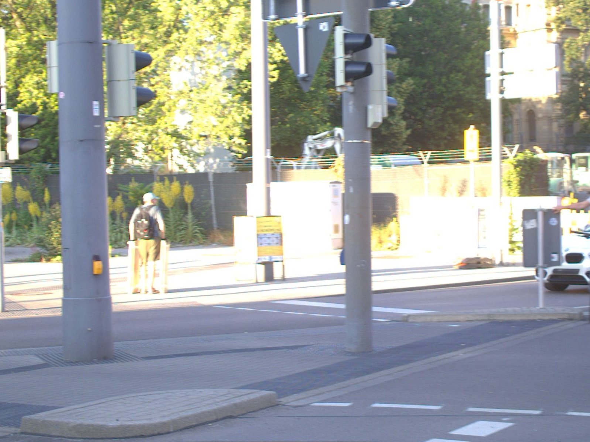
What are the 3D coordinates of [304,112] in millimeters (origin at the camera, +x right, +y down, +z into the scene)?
(462, -5551, 65311)

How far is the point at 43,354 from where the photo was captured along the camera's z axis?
13.6 meters

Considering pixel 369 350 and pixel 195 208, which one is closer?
pixel 369 350

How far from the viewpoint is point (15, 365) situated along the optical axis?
1269 cm

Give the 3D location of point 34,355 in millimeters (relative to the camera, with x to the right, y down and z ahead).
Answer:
(-2809, 1440, 13590)

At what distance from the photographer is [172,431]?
26.8 ft

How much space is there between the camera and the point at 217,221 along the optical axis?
129 feet

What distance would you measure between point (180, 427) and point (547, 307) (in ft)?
35.8

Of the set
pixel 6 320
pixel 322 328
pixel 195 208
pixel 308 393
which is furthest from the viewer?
pixel 195 208

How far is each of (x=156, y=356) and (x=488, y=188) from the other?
66.9ft

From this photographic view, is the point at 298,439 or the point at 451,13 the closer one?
the point at 298,439

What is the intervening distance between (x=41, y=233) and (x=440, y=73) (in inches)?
1480

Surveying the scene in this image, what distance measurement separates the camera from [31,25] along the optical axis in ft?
198

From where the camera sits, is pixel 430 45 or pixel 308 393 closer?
pixel 308 393

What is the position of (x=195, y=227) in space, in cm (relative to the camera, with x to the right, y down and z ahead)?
(-302, 21, 3821)

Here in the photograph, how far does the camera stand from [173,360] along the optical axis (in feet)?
41.2

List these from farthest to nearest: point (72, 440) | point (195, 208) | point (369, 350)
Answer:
point (195, 208) > point (369, 350) > point (72, 440)

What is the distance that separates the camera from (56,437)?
26.8 feet

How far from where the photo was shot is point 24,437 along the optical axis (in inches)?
332

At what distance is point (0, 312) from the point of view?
20249mm

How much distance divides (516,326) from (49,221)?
2760 cm

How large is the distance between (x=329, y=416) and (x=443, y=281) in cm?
1497

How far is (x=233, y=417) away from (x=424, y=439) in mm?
1406
